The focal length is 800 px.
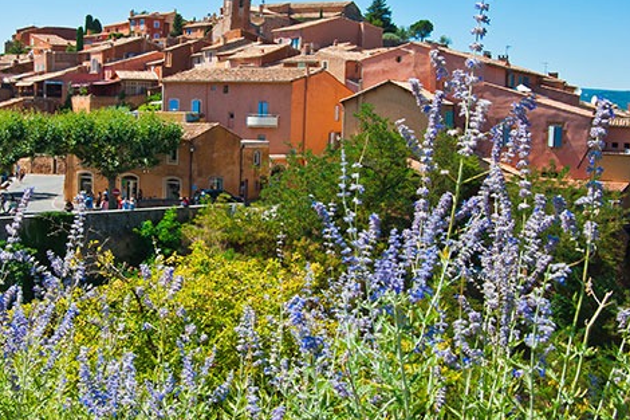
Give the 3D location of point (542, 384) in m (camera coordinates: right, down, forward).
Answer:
(1.53, 1.17, 5.65)

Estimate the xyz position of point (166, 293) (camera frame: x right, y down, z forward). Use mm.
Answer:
(-1429, 801, 7702)

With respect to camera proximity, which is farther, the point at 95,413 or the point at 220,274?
the point at 220,274

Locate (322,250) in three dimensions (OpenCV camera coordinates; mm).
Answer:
(182, 1070, 21707)

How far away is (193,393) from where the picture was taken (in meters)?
4.62

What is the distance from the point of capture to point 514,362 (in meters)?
4.16

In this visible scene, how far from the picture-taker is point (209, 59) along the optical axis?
61.4 meters

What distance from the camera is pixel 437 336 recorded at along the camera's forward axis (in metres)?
4.36

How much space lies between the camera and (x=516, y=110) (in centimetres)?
436

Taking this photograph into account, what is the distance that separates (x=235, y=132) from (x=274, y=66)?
7.79m

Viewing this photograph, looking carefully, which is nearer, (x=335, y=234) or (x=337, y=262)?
(x=335, y=234)

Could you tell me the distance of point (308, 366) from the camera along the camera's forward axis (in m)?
3.63

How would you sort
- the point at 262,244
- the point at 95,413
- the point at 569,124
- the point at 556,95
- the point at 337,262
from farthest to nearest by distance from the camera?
the point at 556,95 → the point at 569,124 → the point at 262,244 → the point at 337,262 → the point at 95,413

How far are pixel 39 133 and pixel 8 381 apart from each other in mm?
32132

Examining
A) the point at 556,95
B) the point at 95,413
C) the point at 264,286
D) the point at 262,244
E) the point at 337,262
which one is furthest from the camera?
the point at 556,95

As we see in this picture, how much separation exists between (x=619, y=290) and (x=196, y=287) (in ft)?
62.1

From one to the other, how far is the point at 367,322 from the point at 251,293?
23.8 ft

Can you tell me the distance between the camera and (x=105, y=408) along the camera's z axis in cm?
392

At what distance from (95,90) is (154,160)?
24.1m

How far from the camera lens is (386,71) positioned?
41.8m

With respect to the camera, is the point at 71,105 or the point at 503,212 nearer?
the point at 503,212

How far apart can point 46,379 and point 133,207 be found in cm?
2918

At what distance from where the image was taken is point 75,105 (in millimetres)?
55925
